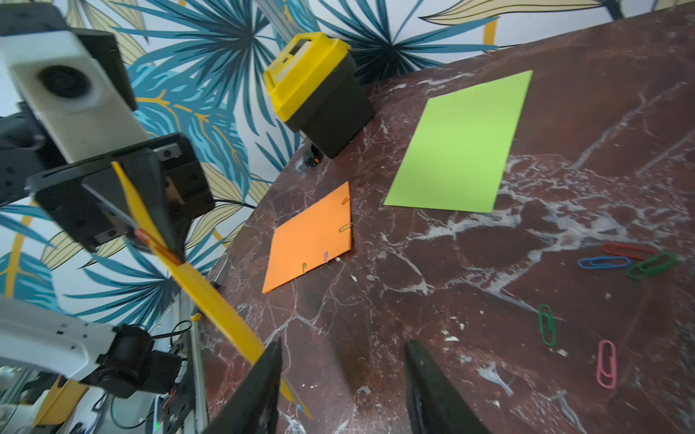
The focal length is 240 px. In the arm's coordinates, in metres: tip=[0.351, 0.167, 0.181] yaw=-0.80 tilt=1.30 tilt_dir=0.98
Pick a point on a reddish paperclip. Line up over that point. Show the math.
Reddish paperclip: pixel (619, 250)
Going straight down, the gripper lands at: (466, 412)
Gap right in the picture ≈ 0.144 m
Gap up in the picture ≈ 0.084 m
Picture right, in the arm's axes = (cos(yaw), sin(yaw)) = (cos(-0.80), sin(-0.80)) = (0.697, -0.717)
Picture up, in the arm's axes = (-sin(yaw), cos(yaw)) = (0.717, 0.697)
Move = gap right × picture right + gap up × picture up = 0.144 × (0.697, -0.717) + 0.084 × (0.717, 0.697) = (0.161, -0.045) m
New position = tip + move = (0.351, 0.167) + (0.161, -0.045) = (0.512, 0.122) m
Length of the move = √(0.161² + (-0.045)²) = 0.167 m
Lined up already (within 0.02 m)? 0.167 ≥ 0.02, so no
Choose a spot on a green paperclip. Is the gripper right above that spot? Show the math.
Green paperclip: pixel (541, 314)
Going straight down, the gripper lands at: (466, 412)
Gap right in the picture ≈ 0.078 m
Gap up in the picture ≈ 0.053 m
Picture right, in the arm's axes = (cos(yaw), sin(yaw)) = (cos(-0.80), sin(-0.80)) = (0.697, -0.717)
Picture up, in the arm's axes = (-sin(yaw), cos(yaw)) = (0.717, 0.697)
Move = gap right × picture right + gap up × picture up = 0.078 × (0.697, -0.717) + 0.053 × (0.717, 0.697) = (0.092, -0.019) m
New position = tip + move = (0.351, 0.167) + (0.092, -0.019) = (0.443, 0.148) m
Length of the move = √(0.092² + (-0.019)²) = 0.094 m
Lined up (within 0.02 m)? 0.094 ≥ 0.02, so no
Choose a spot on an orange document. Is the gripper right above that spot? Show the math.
Orange document: pixel (312, 238)
Going straight down, the gripper lands at: (466, 412)
Gap right in the picture ≈ -0.190 m
Gap up in the picture ≈ 0.248 m
Picture right, in the arm's axes = (cos(yaw), sin(yaw)) = (cos(-0.80), sin(-0.80)) = (0.697, -0.717)
Picture up, in the arm's axes = (-sin(yaw), cos(yaw)) = (0.717, 0.697)
Move = gap right × picture right + gap up × picture up = -0.190 × (0.697, -0.717) + 0.248 × (0.717, 0.697) = (0.045, 0.309) m
New position = tip + move = (0.351, 0.167) + (0.045, 0.309) = (0.396, 0.476) m
Length of the move = √(0.045² + 0.309²) = 0.312 m
Lined up (within 0.02 m)? 0.312 ≥ 0.02, so no
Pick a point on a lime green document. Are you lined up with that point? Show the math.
Lime green document: pixel (454, 160)
Going straight down, the gripper lands at: (466, 412)
Gap right in the picture ≈ 0.071 m, ignoring height (the point only appears left of the landing spot because of the viewpoint)
Gap up in the picture ≈ 0.253 m
Picture right, in the arm's axes = (cos(yaw), sin(yaw)) = (cos(-0.80), sin(-0.80)) = (0.697, -0.717)
Picture up, in the arm's axes = (-sin(yaw), cos(yaw)) = (0.717, 0.697)
Move = gap right × picture right + gap up × picture up = 0.071 × (0.697, -0.717) + 0.253 × (0.717, 0.697) = (0.231, 0.125) m
New position = tip + move = (0.351, 0.167) + (0.231, 0.125) = (0.582, 0.292) m
Length of the move = √(0.231² + 0.125²) = 0.263 m
Lined up (within 0.02 m)? 0.263 ≥ 0.02, so no
